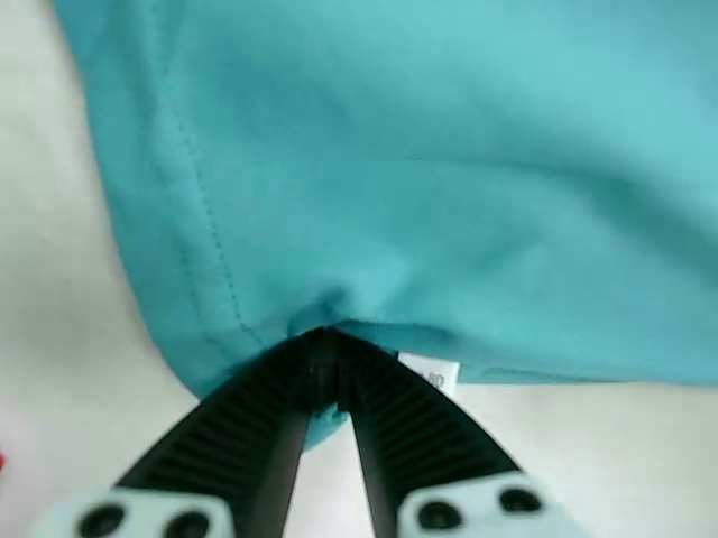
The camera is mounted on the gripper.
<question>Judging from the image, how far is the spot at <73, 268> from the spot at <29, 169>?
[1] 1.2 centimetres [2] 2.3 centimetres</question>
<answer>[2]</answer>
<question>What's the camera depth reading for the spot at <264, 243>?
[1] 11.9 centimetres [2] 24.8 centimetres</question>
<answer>[1]</answer>
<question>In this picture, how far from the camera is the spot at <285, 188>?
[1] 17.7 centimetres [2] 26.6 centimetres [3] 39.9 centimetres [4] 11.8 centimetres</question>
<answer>[4]</answer>
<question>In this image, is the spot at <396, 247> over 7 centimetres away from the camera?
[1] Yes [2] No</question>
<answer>[1]</answer>
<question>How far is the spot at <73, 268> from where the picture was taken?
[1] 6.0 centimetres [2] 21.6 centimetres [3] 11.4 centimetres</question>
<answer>[3]</answer>
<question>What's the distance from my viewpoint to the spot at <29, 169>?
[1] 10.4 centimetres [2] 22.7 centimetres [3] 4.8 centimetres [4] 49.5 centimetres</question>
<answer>[1]</answer>
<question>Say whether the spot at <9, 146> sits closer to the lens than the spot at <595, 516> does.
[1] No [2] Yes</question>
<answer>[2]</answer>
